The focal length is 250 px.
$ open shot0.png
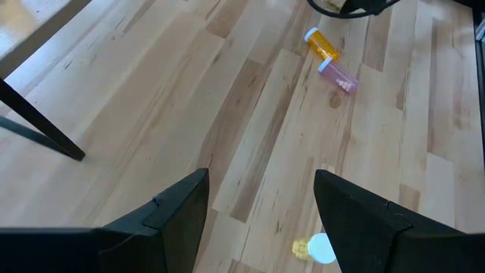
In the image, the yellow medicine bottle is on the right.
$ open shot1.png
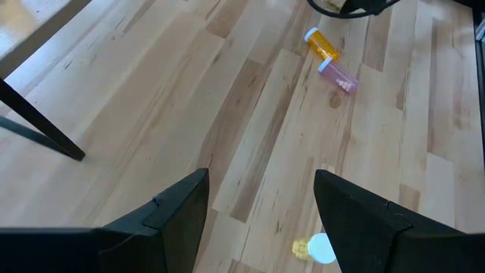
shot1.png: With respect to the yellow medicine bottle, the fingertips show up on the left side of the frame.
